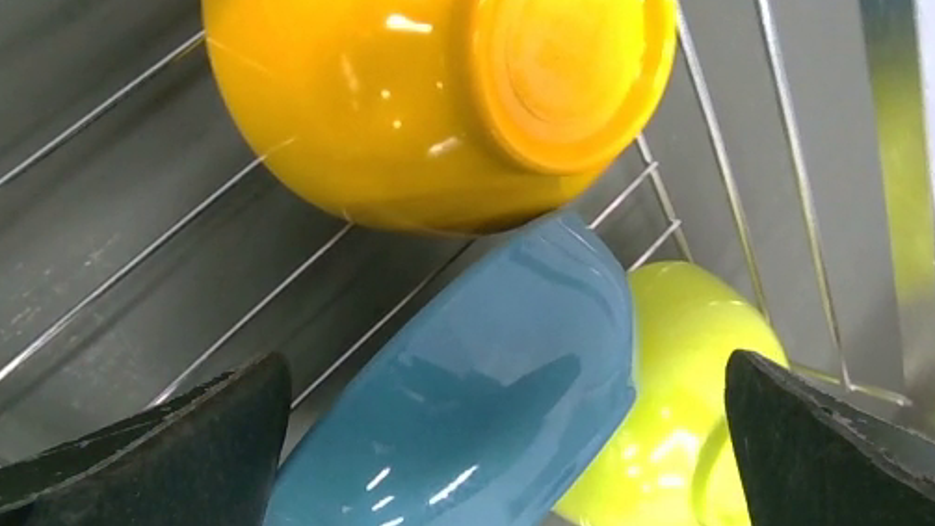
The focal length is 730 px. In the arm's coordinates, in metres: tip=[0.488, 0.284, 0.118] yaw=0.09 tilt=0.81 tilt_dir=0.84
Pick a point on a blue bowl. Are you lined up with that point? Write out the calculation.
Blue bowl: pixel (460, 439)
Spot straight below the gripper: (495, 360)
Error right in the image ≈ -0.010 m
Error up in the image ≈ -0.014 m
Image right, in the arm's axes = (cos(yaw), sin(yaw)) = (cos(0.09), sin(0.09)) = (0.996, 0.090)
Image up, in the arm's axes = (-sin(yaw), cos(yaw)) = (-0.090, 0.996)
Move = error right × image right + error up × image up = -0.010 × (0.996, 0.090) + (-0.014) × (-0.090, 0.996) = (-0.009, -0.015) m
Goal = tip + move = (0.488, 0.284) + (-0.009, -0.015) = (0.479, 0.269) m
Distance to move = √((-0.009)² + (-0.015)²) = 0.017 m
Lined up (within 0.02 m)? 0.017 < 0.02, so yes
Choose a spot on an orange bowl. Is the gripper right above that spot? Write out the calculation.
Orange bowl: pixel (430, 21)
Spot straight below the gripper: (495, 360)
Error right in the image ≈ -0.010 m
Error up in the image ≈ 0.066 m
Image right, in the arm's axes = (cos(yaw), sin(yaw)) = (cos(0.09), sin(0.09)) = (0.996, 0.090)
Image up, in the arm's axes = (-sin(yaw), cos(yaw)) = (-0.090, 0.996)
Move = error right × image right + error up × image up = -0.010 × (0.996, 0.090) + 0.066 × (-0.090, 0.996) = (-0.016, 0.065) m
Goal = tip + move = (0.488, 0.284) + (-0.016, 0.065) = (0.472, 0.349) m
Distance to move = √((-0.016)² + 0.065²) = 0.067 m
Lined up (within 0.02 m)? 0.067 ≥ 0.02, so no
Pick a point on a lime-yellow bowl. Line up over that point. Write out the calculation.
Lime-yellow bowl: pixel (675, 411)
Spot straight below the gripper: (495, 360)
Error right in the image ≈ 0.086 m
Error up in the image ≈ -0.053 m
Image right, in the arm's axes = (cos(yaw), sin(yaw)) = (cos(0.09), sin(0.09)) = (0.996, 0.090)
Image up, in the arm's axes = (-sin(yaw), cos(yaw)) = (-0.090, 0.996)
Move = error right × image right + error up × image up = 0.086 × (0.996, 0.090) + (-0.053) × (-0.090, 0.996) = (0.090, -0.045) m
Goal = tip + move = (0.488, 0.284) + (0.090, -0.045) = (0.578, 0.239) m
Distance to move = √(0.090² + (-0.045)²) = 0.101 m
Lined up before the move (within 0.02 m)? 0.101 ≥ 0.02, so no
